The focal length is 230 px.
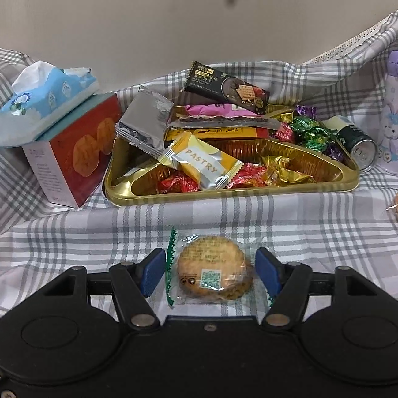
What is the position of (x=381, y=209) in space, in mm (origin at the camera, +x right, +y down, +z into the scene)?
(205, 12, 197)

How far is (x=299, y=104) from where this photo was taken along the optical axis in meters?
0.33

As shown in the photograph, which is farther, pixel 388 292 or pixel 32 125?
pixel 32 125

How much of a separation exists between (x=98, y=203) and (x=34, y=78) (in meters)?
0.18

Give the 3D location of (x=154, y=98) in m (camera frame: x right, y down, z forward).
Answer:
(-0.062, -0.135, 0.283)

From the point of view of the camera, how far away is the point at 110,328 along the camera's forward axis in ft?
0.17

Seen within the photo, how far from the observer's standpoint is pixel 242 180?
223mm

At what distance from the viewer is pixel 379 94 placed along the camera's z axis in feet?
0.88

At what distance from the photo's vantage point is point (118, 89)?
1.097ft

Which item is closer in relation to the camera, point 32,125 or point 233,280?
point 233,280

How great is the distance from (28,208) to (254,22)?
422 millimetres

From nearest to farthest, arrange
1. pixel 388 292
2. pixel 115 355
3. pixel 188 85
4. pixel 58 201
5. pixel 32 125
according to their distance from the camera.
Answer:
pixel 115 355 → pixel 388 292 → pixel 32 125 → pixel 58 201 → pixel 188 85

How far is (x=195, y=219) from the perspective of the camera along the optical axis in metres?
0.20

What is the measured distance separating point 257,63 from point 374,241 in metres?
0.31

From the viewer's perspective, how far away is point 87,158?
0.25 meters

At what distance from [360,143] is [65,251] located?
370mm

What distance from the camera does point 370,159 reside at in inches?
10.00

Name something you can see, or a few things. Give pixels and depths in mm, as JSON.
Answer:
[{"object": "blue tissue pack", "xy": [47, 98], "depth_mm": 190}, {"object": "red snack box", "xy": [72, 156], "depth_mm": 227}, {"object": "wrapped brown cookie", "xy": [213, 271], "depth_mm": 152}, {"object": "gold tray", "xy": [344, 184], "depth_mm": 208}]
